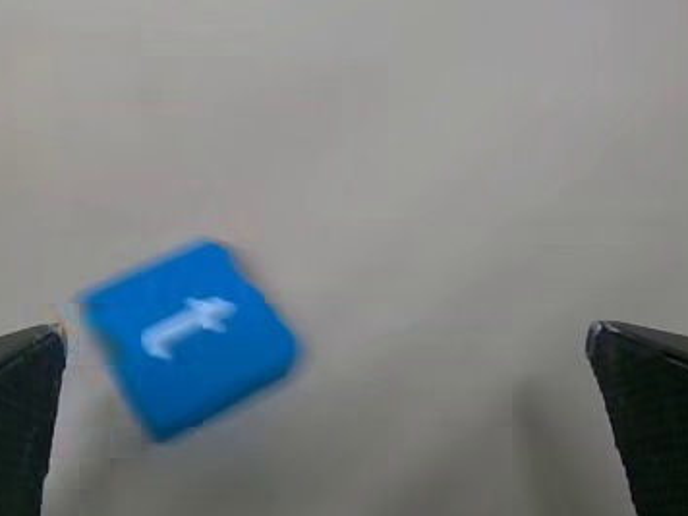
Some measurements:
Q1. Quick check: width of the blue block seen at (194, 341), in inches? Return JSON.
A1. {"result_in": 1.2}

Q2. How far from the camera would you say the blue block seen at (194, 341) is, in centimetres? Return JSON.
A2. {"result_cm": 13.8}

